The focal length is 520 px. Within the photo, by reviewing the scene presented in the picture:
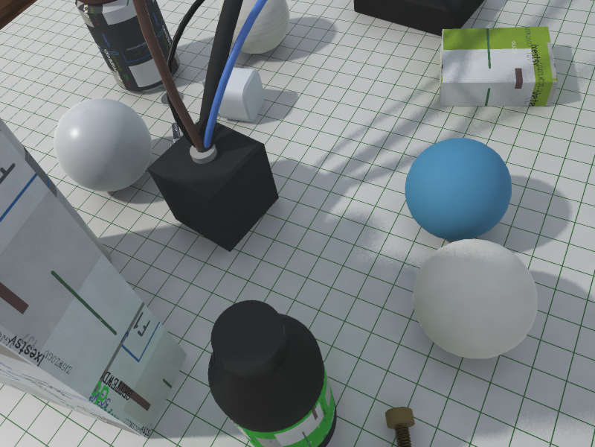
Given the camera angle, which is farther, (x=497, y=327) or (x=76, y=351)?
(x=497, y=327)

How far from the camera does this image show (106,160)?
1.250ft

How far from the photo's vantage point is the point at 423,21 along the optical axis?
48.4 centimetres

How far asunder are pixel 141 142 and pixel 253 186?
0.101 metres

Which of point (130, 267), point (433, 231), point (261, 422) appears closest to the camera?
point (261, 422)

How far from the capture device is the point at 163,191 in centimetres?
36.9

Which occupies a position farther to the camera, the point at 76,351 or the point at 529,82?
the point at 529,82

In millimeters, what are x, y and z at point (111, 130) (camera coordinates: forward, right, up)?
(379, -135, 68)

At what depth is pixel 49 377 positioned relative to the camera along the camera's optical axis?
0.229 m

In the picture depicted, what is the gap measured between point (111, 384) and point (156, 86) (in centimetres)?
31.6

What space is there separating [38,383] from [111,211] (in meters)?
0.179

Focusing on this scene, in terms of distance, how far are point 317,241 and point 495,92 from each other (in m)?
0.188

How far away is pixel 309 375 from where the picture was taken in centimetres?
22.7

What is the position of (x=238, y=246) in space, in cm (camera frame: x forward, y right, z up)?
(38.1, -4.3, -1.7)

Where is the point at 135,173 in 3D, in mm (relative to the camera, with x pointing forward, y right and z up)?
(403, -125, 39)

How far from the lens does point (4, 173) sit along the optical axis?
0.180m

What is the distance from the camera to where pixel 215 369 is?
230 millimetres

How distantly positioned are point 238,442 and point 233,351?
120 millimetres

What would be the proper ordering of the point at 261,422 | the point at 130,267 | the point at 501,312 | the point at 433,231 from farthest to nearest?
the point at 130,267, the point at 433,231, the point at 501,312, the point at 261,422

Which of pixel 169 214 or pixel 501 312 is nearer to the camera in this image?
pixel 501 312

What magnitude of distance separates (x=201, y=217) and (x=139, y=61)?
19.7cm

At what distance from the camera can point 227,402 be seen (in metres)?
0.225

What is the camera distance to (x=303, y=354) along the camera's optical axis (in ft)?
0.745
